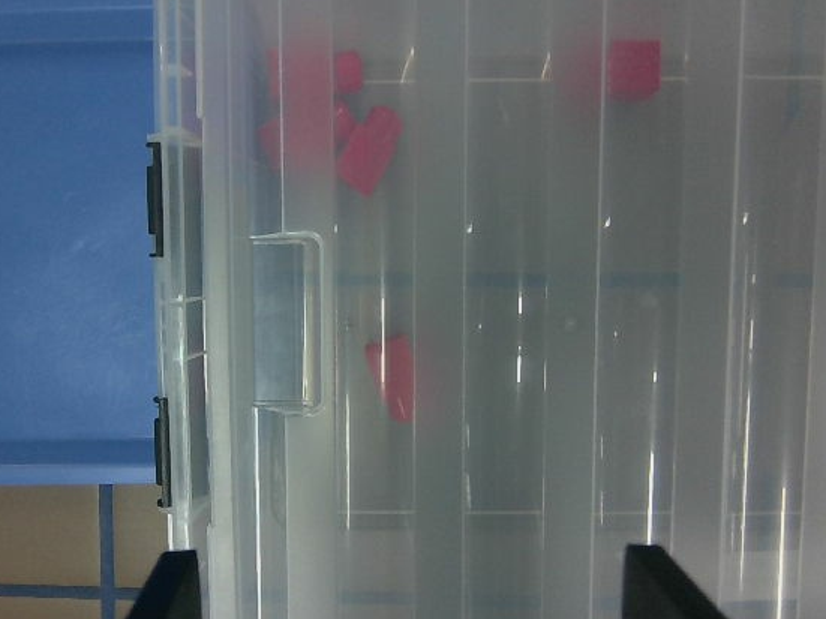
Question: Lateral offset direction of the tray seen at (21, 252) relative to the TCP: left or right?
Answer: For the tray seen at (21, 252), it's left.

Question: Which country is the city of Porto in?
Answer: Porto is in Portugal.

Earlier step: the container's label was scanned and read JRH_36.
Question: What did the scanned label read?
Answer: The scanned label read JRH_36.

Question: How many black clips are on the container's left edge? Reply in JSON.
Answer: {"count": 2}

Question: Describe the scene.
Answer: A clear plastic container with frosted stripes fills most of the view, with several pinkish-red pieces visible through it. A blue tray or bin sits to the left, above a tan surface with dark lines. Two dark gripper tips show at the bottom edge.

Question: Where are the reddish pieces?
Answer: Inside the clear container

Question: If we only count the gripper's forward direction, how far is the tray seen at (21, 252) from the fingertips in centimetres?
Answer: Around 34.0 cm forward.

